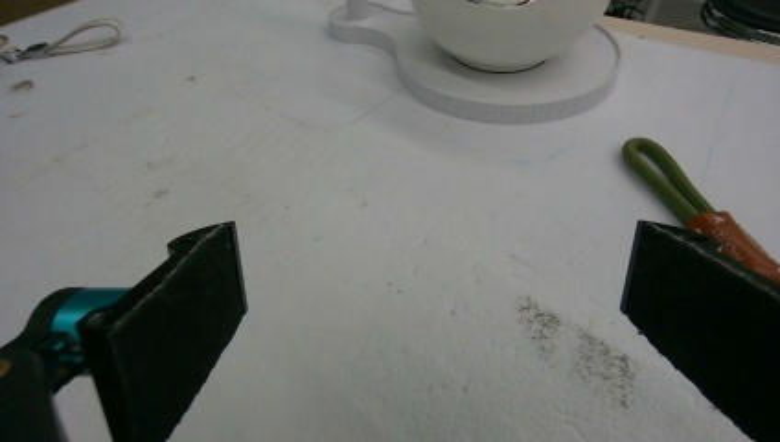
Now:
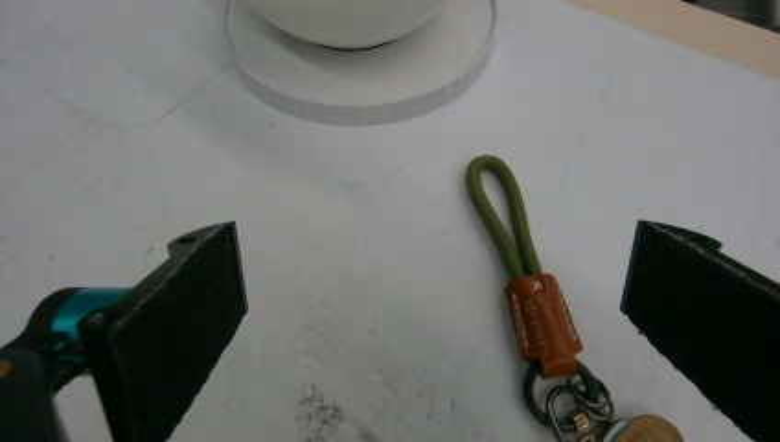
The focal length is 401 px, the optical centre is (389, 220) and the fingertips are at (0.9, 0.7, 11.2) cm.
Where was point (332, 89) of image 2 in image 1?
[496, 96]
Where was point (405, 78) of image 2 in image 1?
[555, 88]
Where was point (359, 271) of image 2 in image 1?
[546, 219]
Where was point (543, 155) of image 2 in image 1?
[686, 141]
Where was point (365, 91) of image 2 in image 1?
[524, 96]
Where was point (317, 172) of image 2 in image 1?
[491, 154]
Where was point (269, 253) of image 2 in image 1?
[465, 206]
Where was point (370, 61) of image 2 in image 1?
[523, 79]
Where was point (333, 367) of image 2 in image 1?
[541, 285]
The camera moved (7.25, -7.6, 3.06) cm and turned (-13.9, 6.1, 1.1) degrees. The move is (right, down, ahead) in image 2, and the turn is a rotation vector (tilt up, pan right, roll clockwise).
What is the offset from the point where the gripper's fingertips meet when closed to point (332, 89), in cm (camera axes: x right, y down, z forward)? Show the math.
Same point in image 1: (496, 96)
Lens distortion: small
Without the rotation = (496, 96) rotated by (13.9, -6.1, -1.1) degrees = (457, -19)
Disparity in x = 457 - 332 = 125 px
Pixels from centre = 457 - 389 = 68 px
Depth = (focal length · move right - pixels from centre · move ahead) / disparity = (401 · 7.25 - 68 · 3.06) / 125 = (2907.25 - 208.08) / 125 = 2699.17 / 125 = 21.6 cm
Right of the camera = (x - centre x) · depth / focal length = (332 - 389) · 21.6 / 401 = -3.1 cm
Down from the camera = (y - centre y) · depth / focal length = (89 - 220) · 21.6 / 401 = -7.1 cm
From the fingertips = (right, down, depth) - fingertips = (-3.1, -7.1, 21.6) - (0.9, 0.7, 11.2) = (-4.0, -7.8, 10.4) cm
Is that point where the fingertips would close? no
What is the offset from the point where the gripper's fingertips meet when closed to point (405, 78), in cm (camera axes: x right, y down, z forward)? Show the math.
Same point in image 1: (555, 88)
Lens distortion: small
Without the rotation = (555, 88) rotated by (13.9, -6.1, -1.1) degrees = (519, -27)
Disparity in x = 519 - 405 = 114 px
Pixels from centre = 519 - 389 = 130 px
Depth = (focal length · move right - pixels from centre · move ahead) / disparity = (401 · 7.25 - 130 · 3.06) / 114 = (2907.25 - 397.8) / 114 = 2509.45 / 114 = 22.0 cm
Right of the camera = (x - centre x) · depth / focal length = (405 - 389) · 22.0 / 401 = 0.9 cm
Down from the camera = (y - centre y) · depth / focal length = (78 - 220) · 22.0 / 401 = -7.8 cm
From the fingertips = (right, down, depth) - fingertips = (0.9, -7.8, 22.0) - (0.9, 0.7, 11.2) = (0.0, -8.5, 10.8) cm
Is that point where the fingertips would close? no
